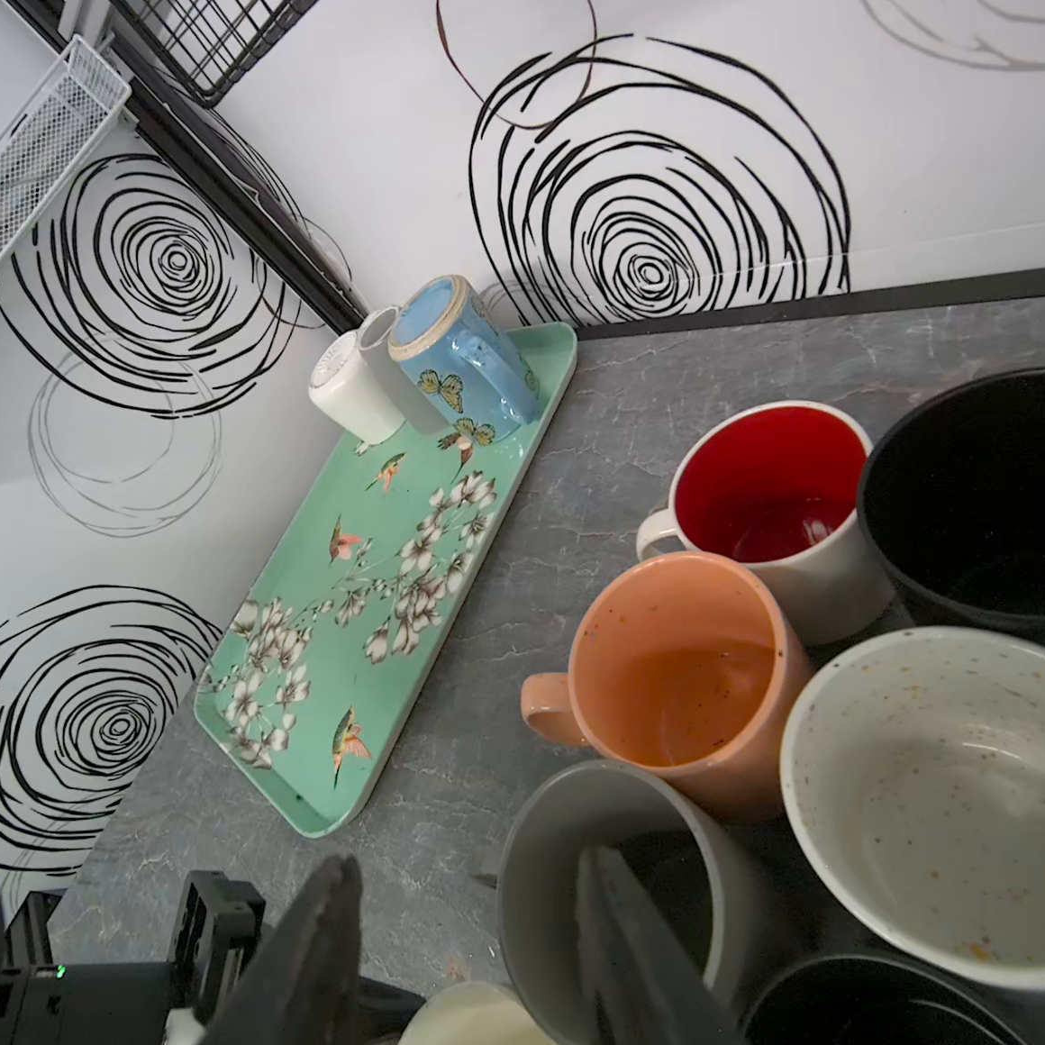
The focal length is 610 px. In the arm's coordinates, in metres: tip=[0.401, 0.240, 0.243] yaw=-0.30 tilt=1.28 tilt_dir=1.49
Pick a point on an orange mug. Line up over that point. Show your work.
Orange mug: pixel (681, 685)
Where the gripper would land: (743, 991)
Offset right in the image: about -0.013 m
Offset up in the image: about 0.129 m
Image right, in the arm's axes = (cos(yaw), sin(yaw)) = (cos(-0.30), sin(-0.30)) = (0.955, -0.296)
Image up, in the arm's axes = (-sin(yaw), cos(yaw)) = (0.296, 0.955)
Move = offset right * image right + offset up * image up = -0.013 * (0.955, -0.296) + 0.129 * (0.296, 0.955) = (0.026, 0.127) m
New position = tip + move = (0.401, 0.240) + (0.026, 0.127) = (0.427, 0.367) m
Distance to move = sqrt(0.026^2 + 0.127^2) = 0.130 m
Lined up before moving (within 0.02 m)? 0.130 >= 0.02, so no
